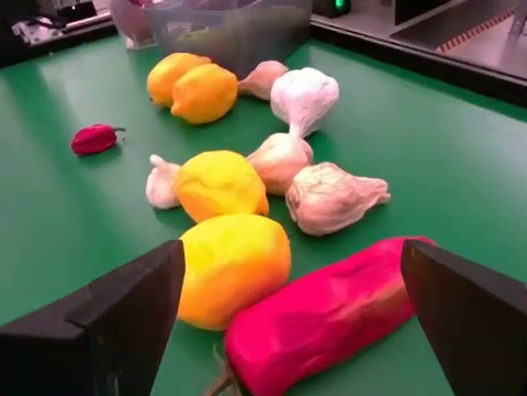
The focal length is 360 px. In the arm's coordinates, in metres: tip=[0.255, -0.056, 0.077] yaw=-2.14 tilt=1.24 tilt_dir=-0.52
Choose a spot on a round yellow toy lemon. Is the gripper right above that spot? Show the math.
Round yellow toy lemon: at (235, 245)
Where the gripper would land: (304, 357)
Error right in the image ~ -0.027 m
Error up in the image ~ 0.043 m
Image right, in the arm's axes = (cos(yaw), sin(yaw)) = (cos(-2.14), sin(-2.14)) = (-0.539, -0.842)
Image up, in the arm's axes = (-sin(yaw), cos(yaw)) = (0.842, -0.539)
Move = error right * image right + error up * image up = -0.027 * (-0.539, -0.842) + 0.043 * (0.842, -0.539) = (0.051, 0.000) m
New position = tip + move = (0.255, -0.056) + (0.051, 0.000) = (0.306, -0.056) m
Length of the move = sqrt(0.051**2 + 0.000**2) = 0.051 m
Lined up (within 0.02 m)? 0.051 >= 0.02, so no
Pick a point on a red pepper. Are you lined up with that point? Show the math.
Red pepper: at (97, 138)
Where the gripper would land: (304, 357)
Error right in the image ~ -0.170 m
Error up in the image ~ 0.213 m
Image right, in the arm's axes = (cos(yaw), sin(yaw)) = (cos(-2.14), sin(-2.14)) = (-0.539, -0.842)
Image up, in the arm's axes = (-sin(yaw), cos(yaw)) = (0.842, -0.539)
Move = error right * image right + error up * image up = -0.170 * (-0.539, -0.842) + 0.213 * (0.842, -0.539) = (0.271, 0.028) m
New position = tip + move = (0.255, -0.056) + (0.271, 0.028) = (0.526, -0.028) m
Length of the move = sqrt(0.271**2 + 0.028**2) = 0.272 m
Lined up (within 0.02 m)? 0.272 >= 0.02, so no
